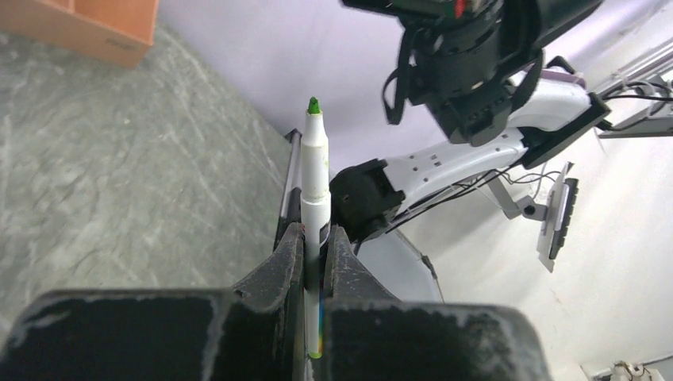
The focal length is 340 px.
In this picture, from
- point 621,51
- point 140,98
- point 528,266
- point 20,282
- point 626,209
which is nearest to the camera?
point 20,282

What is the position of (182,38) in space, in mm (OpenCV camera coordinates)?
(-243, -245, 540)

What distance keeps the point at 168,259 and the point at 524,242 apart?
119.2 cm

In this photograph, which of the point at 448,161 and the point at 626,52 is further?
the point at 626,52

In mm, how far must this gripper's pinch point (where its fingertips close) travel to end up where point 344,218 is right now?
269

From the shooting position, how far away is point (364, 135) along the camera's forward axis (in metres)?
0.712

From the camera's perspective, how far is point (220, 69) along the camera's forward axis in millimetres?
624

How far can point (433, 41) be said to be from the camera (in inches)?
7.68

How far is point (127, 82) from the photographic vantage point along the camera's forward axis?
380mm

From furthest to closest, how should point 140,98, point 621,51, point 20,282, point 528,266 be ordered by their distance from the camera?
1. point 528,266
2. point 621,51
3. point 140,98
4. point 20,282

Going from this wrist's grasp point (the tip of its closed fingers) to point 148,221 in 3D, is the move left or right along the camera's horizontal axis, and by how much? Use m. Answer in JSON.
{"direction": "left", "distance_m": 0.160}

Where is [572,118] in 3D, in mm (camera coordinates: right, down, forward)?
(282, -88, 404)

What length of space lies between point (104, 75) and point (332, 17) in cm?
37.1

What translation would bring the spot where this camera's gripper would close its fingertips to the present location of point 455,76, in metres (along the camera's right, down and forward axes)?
(0.085, -0.093, 0.073)

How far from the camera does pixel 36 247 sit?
0.221 metres

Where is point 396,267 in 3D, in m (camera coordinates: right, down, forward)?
(0.132, 0.163, 0.742)

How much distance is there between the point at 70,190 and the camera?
0.260 m

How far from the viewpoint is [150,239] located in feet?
0.962

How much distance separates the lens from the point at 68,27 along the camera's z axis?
31.7 cm

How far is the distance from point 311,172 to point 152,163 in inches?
11.79

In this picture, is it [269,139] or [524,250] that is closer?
[269,139]

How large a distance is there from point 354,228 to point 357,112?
33.9cm

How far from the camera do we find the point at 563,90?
0.364 metres

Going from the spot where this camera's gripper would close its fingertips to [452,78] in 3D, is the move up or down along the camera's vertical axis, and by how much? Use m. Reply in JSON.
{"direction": "up", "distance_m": 0.092}

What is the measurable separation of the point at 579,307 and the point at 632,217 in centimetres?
52.7

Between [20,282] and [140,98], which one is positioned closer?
[20,282]

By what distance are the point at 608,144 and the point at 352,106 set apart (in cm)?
77.2
